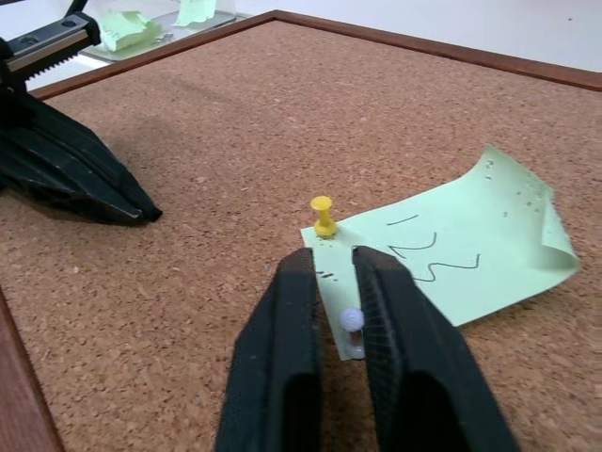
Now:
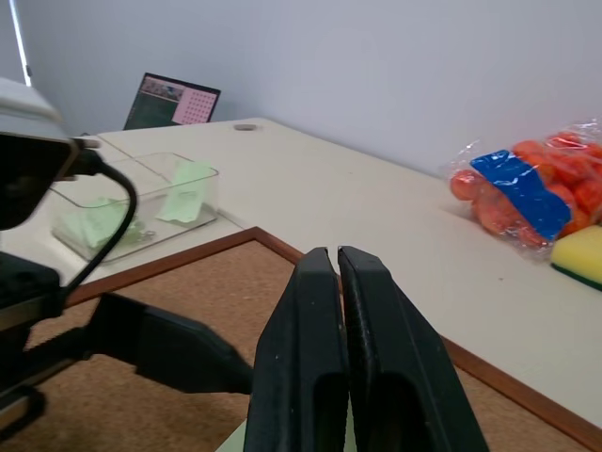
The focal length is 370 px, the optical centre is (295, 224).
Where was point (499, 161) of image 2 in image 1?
out of view
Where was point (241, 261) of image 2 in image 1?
[262, 34]
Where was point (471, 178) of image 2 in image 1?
out of view
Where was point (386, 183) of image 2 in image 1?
out of view
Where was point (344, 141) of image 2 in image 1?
out of view
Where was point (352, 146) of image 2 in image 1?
out of view
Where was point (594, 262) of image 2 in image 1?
out of view
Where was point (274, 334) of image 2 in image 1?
on the gripper
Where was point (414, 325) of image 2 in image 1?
on the gripper
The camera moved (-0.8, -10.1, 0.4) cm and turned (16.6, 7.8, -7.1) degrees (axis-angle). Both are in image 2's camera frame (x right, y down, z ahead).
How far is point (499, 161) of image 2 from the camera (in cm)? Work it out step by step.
Match in image 1: out of view, so can't triangulate
Depth by eye ≈ 43.5 cm
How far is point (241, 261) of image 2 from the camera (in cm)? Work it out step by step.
Match in image 1: (262, 34)
Lens distortion: small
Without the rotation = (262, 34) rotated by (-16.6, -7.8, 7.1) degrees = (232, 148)
Parallax in y = 148 - 261 = -113 px
Pixels from centre = 148 - 224 = -76 px
Depth = (focal length · move down - pixels from centre · move ahead) / parallax = (370 · (-10.1) - (-76) · 0.4) / (-113) = (-3737 - (-30.4)) / (-113) = -3706.6 / (-113) = 32.8 cm
